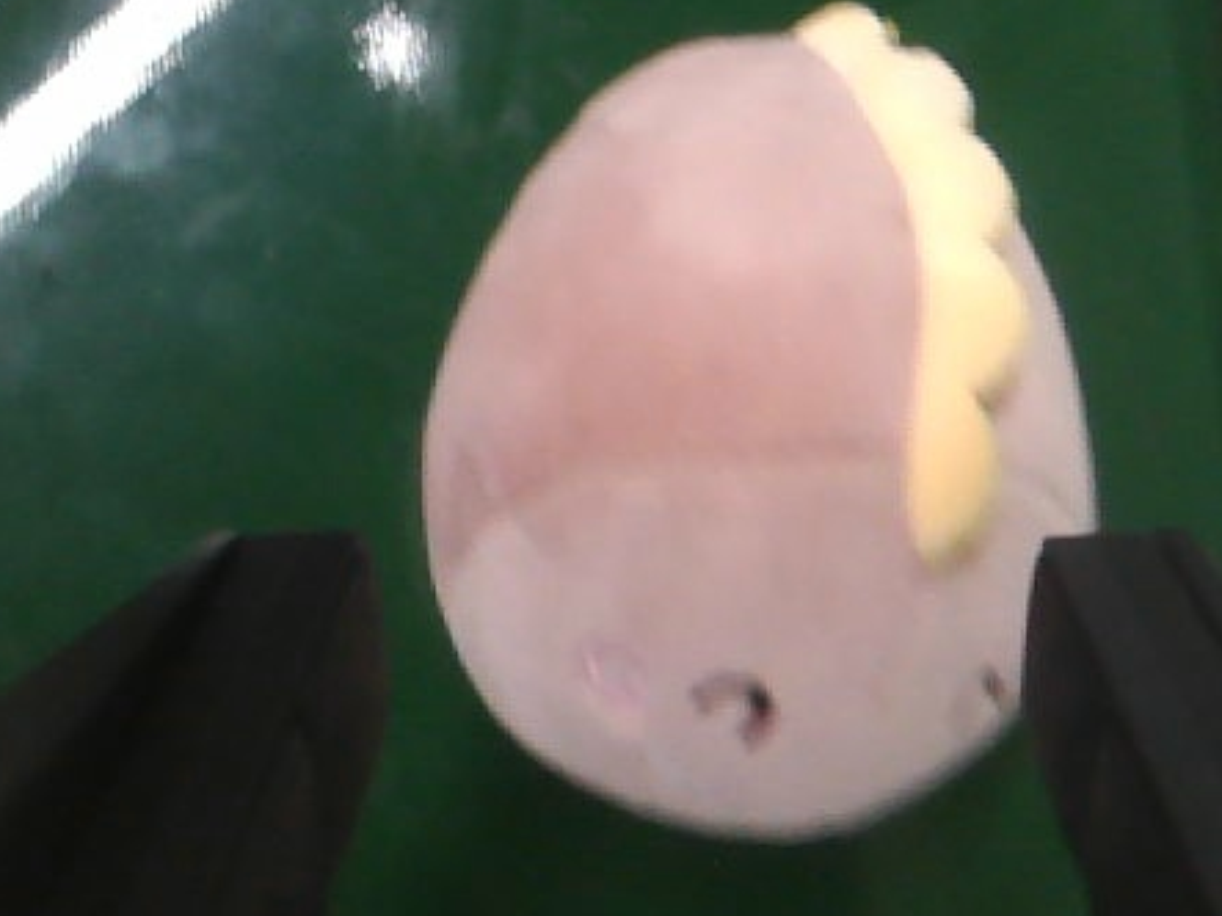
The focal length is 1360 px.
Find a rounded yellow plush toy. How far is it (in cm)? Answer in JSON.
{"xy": [757, 459], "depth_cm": 14.2}
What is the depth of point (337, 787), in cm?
10.1
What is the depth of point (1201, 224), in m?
0.243
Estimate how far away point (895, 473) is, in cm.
14.3
